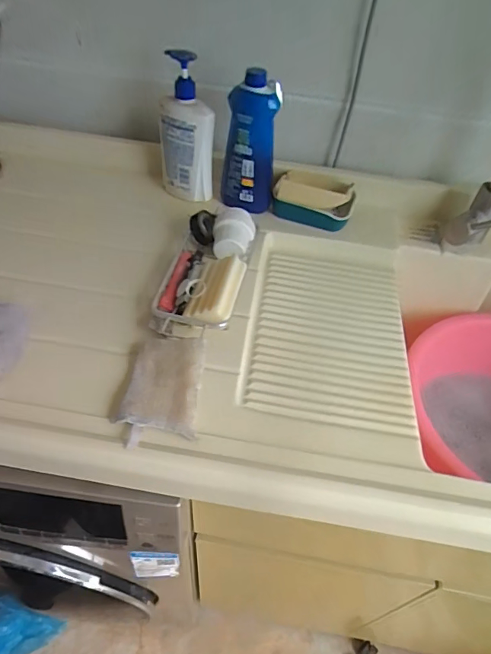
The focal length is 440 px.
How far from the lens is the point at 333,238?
73.9 cm

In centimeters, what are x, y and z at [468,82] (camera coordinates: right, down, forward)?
(34.2, -37.0, 73.3)

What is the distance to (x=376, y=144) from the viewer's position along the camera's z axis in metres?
0.769

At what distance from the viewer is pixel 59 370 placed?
1.654ft

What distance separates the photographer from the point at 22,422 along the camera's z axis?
44.5cm

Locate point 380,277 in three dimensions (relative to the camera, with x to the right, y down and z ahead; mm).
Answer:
(202, -71, 678)

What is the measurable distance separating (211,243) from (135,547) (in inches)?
17.03

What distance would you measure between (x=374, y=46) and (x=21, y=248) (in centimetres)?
63.8

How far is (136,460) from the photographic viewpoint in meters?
0.418

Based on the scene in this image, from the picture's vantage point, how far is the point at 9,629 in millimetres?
939

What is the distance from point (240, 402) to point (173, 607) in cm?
80.0

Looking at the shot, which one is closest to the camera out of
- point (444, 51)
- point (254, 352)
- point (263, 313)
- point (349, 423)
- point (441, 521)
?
point (441, 521)

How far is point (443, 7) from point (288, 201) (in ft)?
1.321

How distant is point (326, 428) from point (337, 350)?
12.8 centimetres

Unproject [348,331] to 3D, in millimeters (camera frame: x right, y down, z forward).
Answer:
(140, 9, 605)

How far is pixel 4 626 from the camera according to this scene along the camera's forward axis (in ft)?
3.067

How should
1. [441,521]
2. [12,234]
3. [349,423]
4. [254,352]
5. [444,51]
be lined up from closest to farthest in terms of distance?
[441,521] < [349,423] < [254,352] < [12,234] < [444,51]

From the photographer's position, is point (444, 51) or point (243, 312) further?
point (444, 51)

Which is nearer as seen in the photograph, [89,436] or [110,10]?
[89,436]

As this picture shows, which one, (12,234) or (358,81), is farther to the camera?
(358,81)

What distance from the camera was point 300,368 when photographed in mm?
550

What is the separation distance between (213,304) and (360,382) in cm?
20.2

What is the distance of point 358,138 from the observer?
76.9 cm
